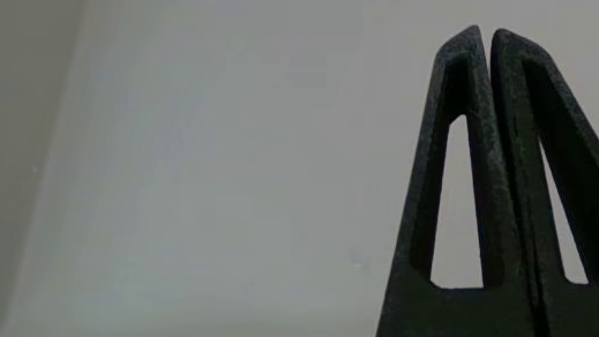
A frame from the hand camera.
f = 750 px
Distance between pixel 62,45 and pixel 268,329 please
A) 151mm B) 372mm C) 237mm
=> A
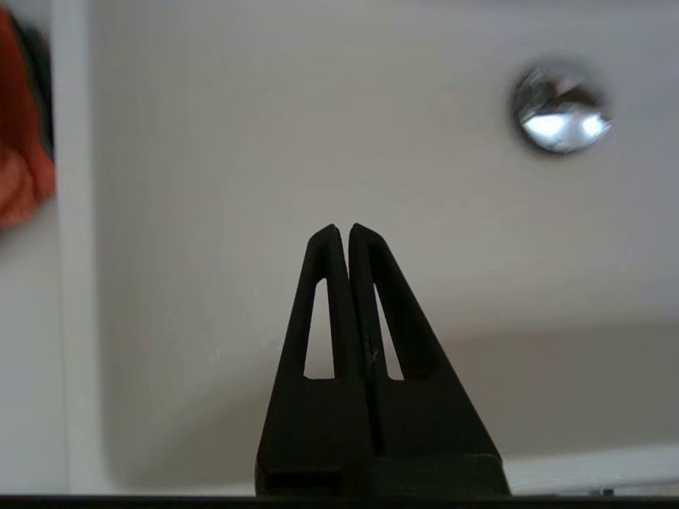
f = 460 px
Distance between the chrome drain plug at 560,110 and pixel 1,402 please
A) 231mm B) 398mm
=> B
